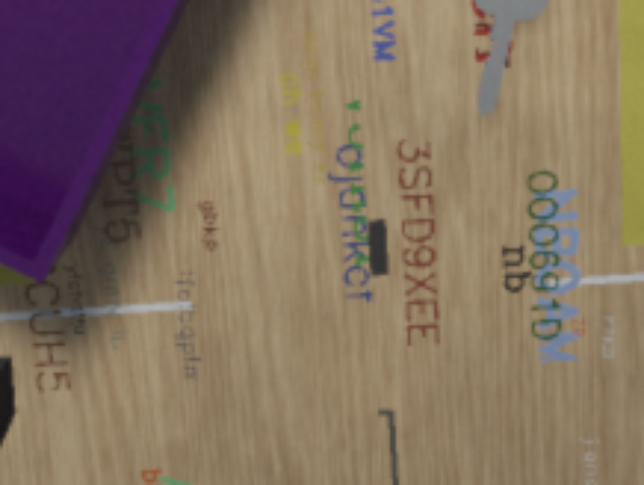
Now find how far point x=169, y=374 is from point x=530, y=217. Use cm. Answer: Roughly 13.6 cm.
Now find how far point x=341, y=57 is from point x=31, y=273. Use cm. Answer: Roughly 12.1 cm.
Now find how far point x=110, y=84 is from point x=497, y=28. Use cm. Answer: Roughly 12.8 cm.
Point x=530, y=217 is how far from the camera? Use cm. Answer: It's 40.0 cm away.
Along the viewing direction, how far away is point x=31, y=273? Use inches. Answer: Depth: 13.9 in.
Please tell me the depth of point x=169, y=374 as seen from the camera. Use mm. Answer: Roughly 414 mm.
